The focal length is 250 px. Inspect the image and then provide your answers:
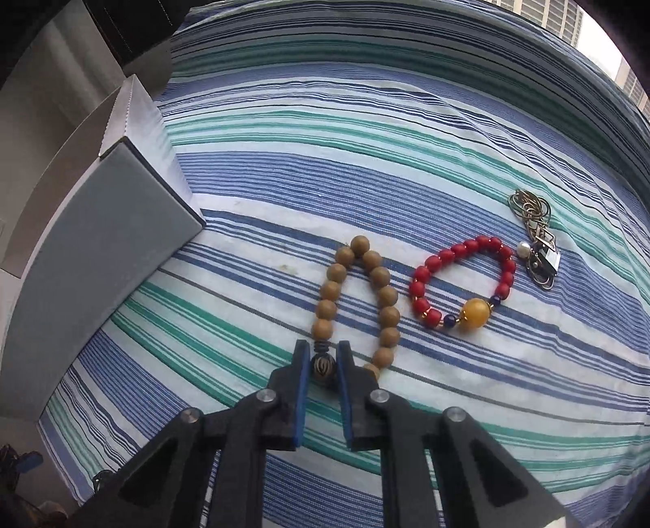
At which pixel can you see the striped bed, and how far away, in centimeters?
[284,162], 18.1 centimeters

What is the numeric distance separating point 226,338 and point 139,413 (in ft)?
0.34

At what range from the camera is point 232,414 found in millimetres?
66

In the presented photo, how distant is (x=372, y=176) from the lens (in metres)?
0.17

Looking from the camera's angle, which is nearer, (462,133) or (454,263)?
(454,263)

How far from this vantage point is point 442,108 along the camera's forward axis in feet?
0.60

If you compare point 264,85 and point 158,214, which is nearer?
point 158,214

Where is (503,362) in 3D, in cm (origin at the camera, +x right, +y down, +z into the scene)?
(10.7, 4.9, 11.3)

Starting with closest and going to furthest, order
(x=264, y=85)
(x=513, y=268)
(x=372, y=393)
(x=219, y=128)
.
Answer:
(x=372, y=393)
(x=513, y=268)
(x=219, y=128)
(x=264, y=85)

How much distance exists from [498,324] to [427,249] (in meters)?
0.07

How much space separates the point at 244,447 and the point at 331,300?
95 mm

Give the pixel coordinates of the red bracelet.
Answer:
(458, 280)

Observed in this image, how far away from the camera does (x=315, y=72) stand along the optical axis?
0.24 m

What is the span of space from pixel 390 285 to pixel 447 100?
0.737 feet

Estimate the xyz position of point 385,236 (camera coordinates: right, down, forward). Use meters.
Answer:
(0.039, -0.026, 0.149)

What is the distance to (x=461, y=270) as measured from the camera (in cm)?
13.5

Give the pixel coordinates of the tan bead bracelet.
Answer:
(358, 300)

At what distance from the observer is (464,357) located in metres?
0.12

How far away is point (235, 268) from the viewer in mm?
157

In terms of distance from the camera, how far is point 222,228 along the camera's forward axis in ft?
0.55
